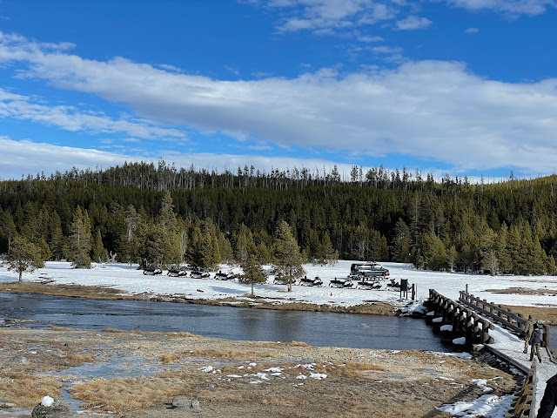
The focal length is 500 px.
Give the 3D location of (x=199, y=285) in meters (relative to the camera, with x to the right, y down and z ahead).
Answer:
(-11.28, 10.91, 71.62)

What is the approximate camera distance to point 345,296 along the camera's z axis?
62.2 metres

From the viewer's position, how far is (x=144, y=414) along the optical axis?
14453mm

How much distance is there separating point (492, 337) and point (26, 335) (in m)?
26.5

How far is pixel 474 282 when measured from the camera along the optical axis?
77.1 meters

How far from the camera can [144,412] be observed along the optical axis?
1463 cm

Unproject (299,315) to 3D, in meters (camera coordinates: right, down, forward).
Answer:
(2.12, 10.58, 49.62)

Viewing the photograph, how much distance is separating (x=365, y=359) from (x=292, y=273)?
1749 inches

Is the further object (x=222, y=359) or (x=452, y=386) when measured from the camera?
(x=222, y=359)

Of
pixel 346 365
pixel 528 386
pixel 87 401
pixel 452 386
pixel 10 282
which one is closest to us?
pixel 528 386

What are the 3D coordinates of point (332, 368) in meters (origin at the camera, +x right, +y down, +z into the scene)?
(2.34, 6.87, 21.52)

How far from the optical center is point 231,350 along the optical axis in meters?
25.5

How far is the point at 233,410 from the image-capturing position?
1503cm

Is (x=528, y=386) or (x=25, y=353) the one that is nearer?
(x=528, y=386)

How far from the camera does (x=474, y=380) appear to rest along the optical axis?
19.8 m

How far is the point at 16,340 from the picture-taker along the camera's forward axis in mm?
26656

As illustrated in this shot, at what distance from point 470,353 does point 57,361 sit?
66.8ft

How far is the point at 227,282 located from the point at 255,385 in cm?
5764

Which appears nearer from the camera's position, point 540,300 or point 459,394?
point 459,394

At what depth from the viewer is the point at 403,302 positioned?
5762 cm

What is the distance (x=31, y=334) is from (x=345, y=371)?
1918 cm

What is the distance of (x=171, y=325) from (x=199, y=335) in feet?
23.7

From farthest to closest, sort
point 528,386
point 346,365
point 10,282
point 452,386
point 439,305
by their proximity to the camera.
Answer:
point 10,282 > point 439,305 > point 346,365 > point 452,386 > point 528,386
